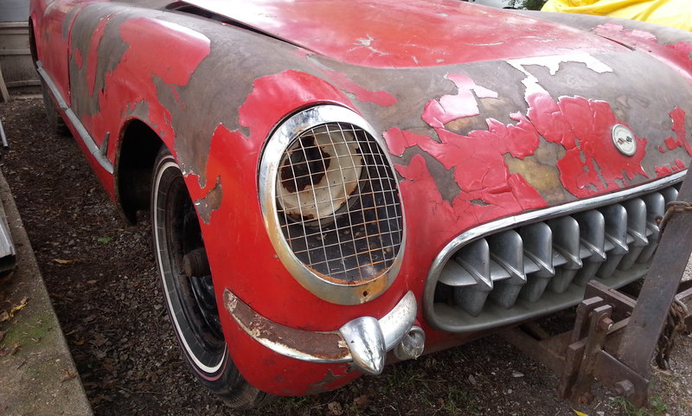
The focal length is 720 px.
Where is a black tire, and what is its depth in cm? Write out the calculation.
Position in the image: (182, 291)
Edges: (162, 146), (227, 403)
Apparent size = sqrt((227 - 162)^2 + (403 - 146)^2) = 265 px
Real size ≈ 54.4 cm
Distance from the camera = focal length * real size / apparent size = 720 * 54.4 / 265 = 147.8 cm
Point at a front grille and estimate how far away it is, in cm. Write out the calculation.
Position in the image: (545, 262)
Edges: (426, 309), (676, 196)
Apparent size = sqrt((676 - 426)^2 + (309 - 196)^2) = 274 px
Real size ≈ 47.9 cm
Distance from the camera = focal length * real size / apparent size = 720 * 47.9 / 274 = 125.9 cm
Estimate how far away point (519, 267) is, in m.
1.190
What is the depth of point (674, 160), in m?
1.414
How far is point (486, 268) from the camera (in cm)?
117.6
